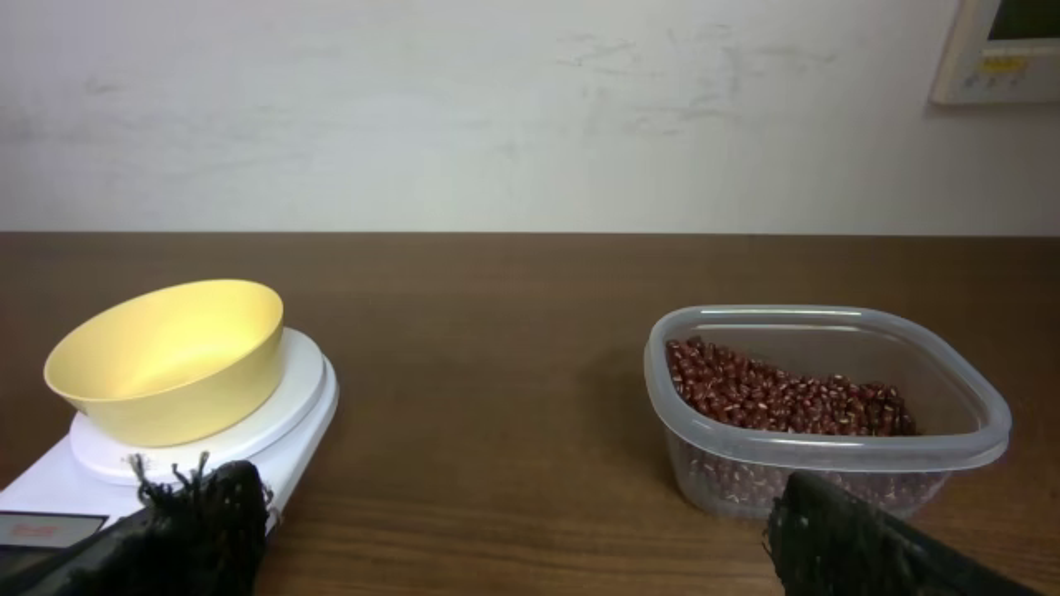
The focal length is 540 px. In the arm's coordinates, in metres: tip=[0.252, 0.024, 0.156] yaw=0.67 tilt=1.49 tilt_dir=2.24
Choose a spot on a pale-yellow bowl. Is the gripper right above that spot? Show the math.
Pale-yellow bowl: pixel (168, 366)
Going straight down, the gripper lands: below the picture
Offset right in the picture ≈ -0.237 m
Offset up in the picture ≈ 0.210 m
Picture right, in the arm's axes = (cos(yaw), sin(yaw)) = (cos(0.67), sin(0.67)) = (0.784, 0.621)
Picture up, in the arm's axes = (-sin(yaw), cos(yaw)) = (-0.621, 0.784)
Move = offset right × picture right + offset up × picture up = -0.237 × (0.784, 0.621) + 0.210 × (-0.621, 0.784) = (-0.316, 0.017) m
Goal = tip + move = (0.252, 0.024) + (-0.316, 0.017) = (-0.064, 0.041) m
Length of the move = √((-0.316)² + 0.017²) = 0.316 m
Lined up (within 0.02 m)? 0.316 ≥ 0.02, so no
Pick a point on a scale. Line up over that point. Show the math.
Scale: pixel (72, 495)
Going straight down, the gripper lands: below the picture
Offset right in the picture ≈ -0.248 m
Offset up in the picture ≈ 0.128 m
Picture right, in the arm's axes = (cos(yaw), sin(yaw)) = (cos(0.67), sin(0.67)) = (0.784, 0.621)
Picture up, in the arm's axes = (-sin(yaw), cos(yaw)) = (-0.621, 0.784)
Move = offset right × picture right + offset up × picture up = -0.248 × (0.784, 0.621) + 0.128 × (-0.621, 0.784) = (-0.274, -0.054) m
Goal = tip + move = (0.252, 0.024) + (-0.274, -0.054) = (-0.022, -0.030) m
Length of the move = √((-0.274)² + (-0.054)²) = 0.279 m
Lined up before moving (within 0.02 m)? 0.279 ≥ 0.02, so no
